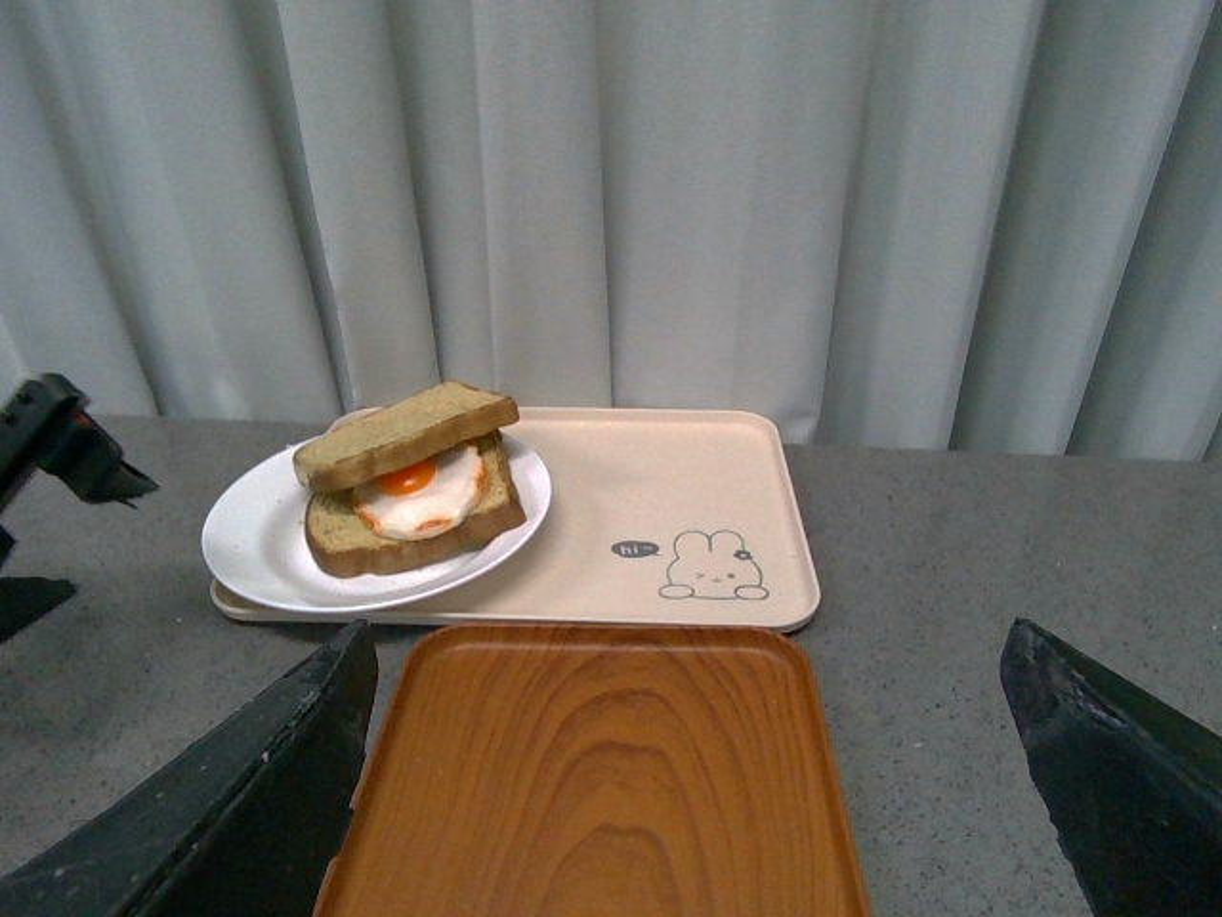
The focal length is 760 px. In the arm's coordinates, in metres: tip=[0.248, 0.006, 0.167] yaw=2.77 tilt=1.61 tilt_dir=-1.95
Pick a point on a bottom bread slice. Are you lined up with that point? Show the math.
Bottom bread slice: at (346, 549)
Going straight down, the gripper lands: below the picture
Gap right in the picture ≈ -0.180 m
Gap up in the picture ≈ 0.315 m
Picture right, in the arm's axes = (cos(yaw), sin(yaw)) = (cos(2.77), sin(2.77)) = (-0.932, 0.363)
Picture up, in the arm's axes = (-sin(yaw), cos(yaw)) = (-0.363, -0.932)
Move = gap right × picture right + gap up × picture up = -0.180 × (-0.932, 0.363) + 0.315 × (-0.363, -0.932) = (0.053, -0.359) m
Goal = tip + move = (0.248, 0.006) + (0.053, -0.359) = (0.301, -0.353) m
Distance to move = √(0.053² + (-0.359)²) = 0.363 m
Lined up (within 0.02 m)? 0.363 ≥ 0.02, so no
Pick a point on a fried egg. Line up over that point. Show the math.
Fried egg: at (426, 497)
Going straight down, the gripper lands: below the picture
Gap right in the picture ≈ -0.135 m
Gap up in the picture ≈ 0.352 m
Picture right, in the arm's axes = (cos(yaw), sin(yaw)) = (cos(2.77), sin(2.77)) = (-0.932, 0.363)
Picture up, in the arm's axes = (-sin(yaw), cos(yaw)) = (-0.363, -0.932)
Move = gap right × picture right + gap up × picture up = -0.135 × (-0.932, 0.363) + 0.352 × (-0.363, -0.932) = (-0.002, -0.377) m
Goal = tip + move = (0.248, 0.006) + (-0.002, -0.377) = (0.246, -0.371) m
Distance to move = √((-0.002)² + (-0.377)²) = 0.377 m
Lined up already (within 0.02 m)? 0.377 ≥ 0.02, so no
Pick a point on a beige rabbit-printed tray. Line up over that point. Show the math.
Beige rabbit-printed tray: at (673, 526)
Going straight down, the gripper lands: below the picture
Gap right in the picture ≈ 0.027 m
Gap up in the picture ≈ 0.379 m
Picture right, in the arm's axes = (cos(yaw), sin(yaw)) = (cos(2.77), sin(2.77)) = (-0.932, 0.363)
Picture up, in the arm's axes = (-sin(yaw), cos(yaw)) = (-0.363, -0.932)
Move = gap right × picture right + gap up × picture up = 0.027 × (-0.932, 0.363) + 0.379 × (-0.363, -0.932) = (-0.163, -0.343) m
Goal = tip + move = (0.248, 0.006) + (-0.163, -0.343) = (0.085, -0.337) m
Distance to move = √((-0.163)² + (-0.343)²) = 0.380 m
Lined up already (within 0.02 m)? 0.380 ≥ 0.02, so no
